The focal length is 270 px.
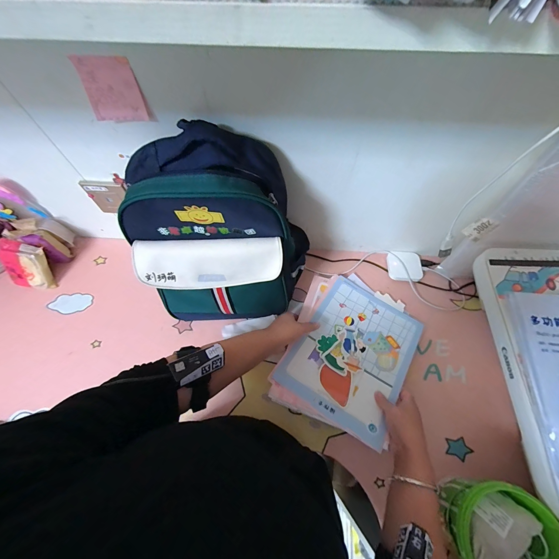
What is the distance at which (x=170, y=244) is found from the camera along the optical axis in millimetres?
446

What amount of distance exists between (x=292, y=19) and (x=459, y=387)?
647 millimetres

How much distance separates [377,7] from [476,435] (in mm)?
645

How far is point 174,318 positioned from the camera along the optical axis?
60.9 cm

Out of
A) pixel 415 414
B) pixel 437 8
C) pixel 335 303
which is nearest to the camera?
pixel 437 8

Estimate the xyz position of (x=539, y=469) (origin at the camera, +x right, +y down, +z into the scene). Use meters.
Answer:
(0.364, 0.266, 0.379)

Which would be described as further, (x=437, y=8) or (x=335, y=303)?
(x=335, y=303)

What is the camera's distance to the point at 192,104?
0.389 metres

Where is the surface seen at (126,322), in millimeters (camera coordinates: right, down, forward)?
(-349, 99, 617)

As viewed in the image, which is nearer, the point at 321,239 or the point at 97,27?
the point at 97,27

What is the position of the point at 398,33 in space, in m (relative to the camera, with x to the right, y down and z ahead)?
(0.059, -0.122, 0.134)

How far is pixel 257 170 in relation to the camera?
0.393 metres

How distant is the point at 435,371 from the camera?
21.89 inches

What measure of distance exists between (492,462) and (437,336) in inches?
9.03

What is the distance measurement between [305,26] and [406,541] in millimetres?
450

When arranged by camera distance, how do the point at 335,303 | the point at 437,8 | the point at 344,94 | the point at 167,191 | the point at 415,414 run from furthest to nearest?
1. the point at 335,303
2. the point at 415,414
3. the point at 344,94
4. the point at 167,191
5. the point at 437,8

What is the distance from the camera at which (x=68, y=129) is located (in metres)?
0.462

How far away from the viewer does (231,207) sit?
1.247ft

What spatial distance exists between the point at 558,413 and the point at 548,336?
0.363 ft

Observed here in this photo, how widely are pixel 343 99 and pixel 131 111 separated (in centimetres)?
30.7

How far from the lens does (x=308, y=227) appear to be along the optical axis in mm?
593

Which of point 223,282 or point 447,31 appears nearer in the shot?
point 447,31

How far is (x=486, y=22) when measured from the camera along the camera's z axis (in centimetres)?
12.9
